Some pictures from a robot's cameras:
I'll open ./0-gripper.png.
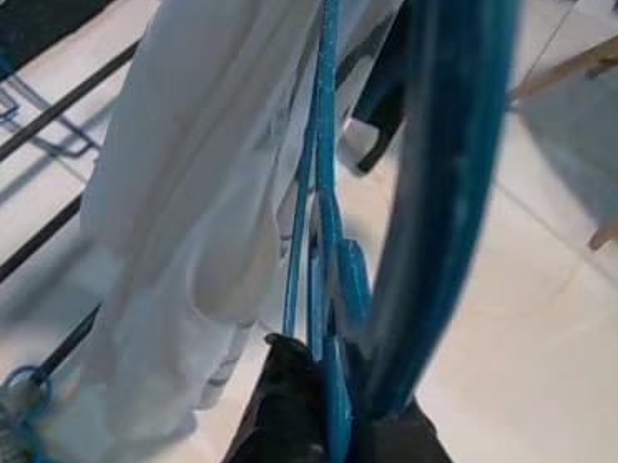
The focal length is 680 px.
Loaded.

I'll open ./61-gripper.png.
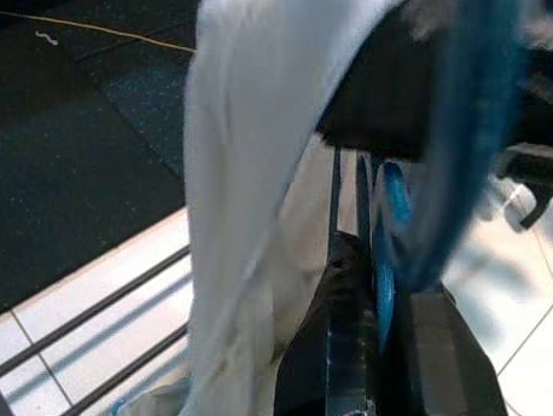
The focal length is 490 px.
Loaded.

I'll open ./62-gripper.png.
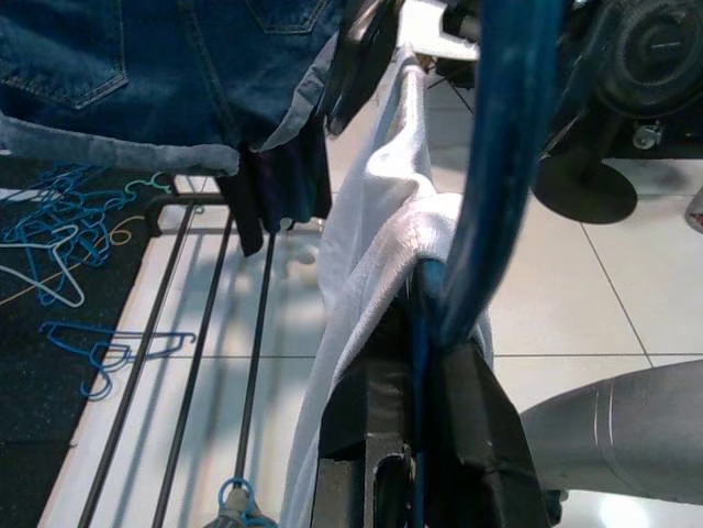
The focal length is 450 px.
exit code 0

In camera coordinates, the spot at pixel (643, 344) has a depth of 1047mm.
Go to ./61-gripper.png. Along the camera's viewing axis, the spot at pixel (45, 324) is 856mm out.
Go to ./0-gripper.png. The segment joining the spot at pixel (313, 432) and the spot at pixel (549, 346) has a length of 1262mm.
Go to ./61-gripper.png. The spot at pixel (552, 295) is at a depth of 1021mm.
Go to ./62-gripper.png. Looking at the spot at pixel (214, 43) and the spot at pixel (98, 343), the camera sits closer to the spot at pixel (214, 43).
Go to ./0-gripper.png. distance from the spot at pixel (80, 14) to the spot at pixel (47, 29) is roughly 68mm
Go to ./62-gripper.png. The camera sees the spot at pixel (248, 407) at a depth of 881mm.
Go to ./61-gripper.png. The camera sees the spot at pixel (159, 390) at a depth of 687mm.
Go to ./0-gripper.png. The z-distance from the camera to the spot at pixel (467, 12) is 78mm.
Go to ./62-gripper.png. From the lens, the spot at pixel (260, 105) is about 492mm away.
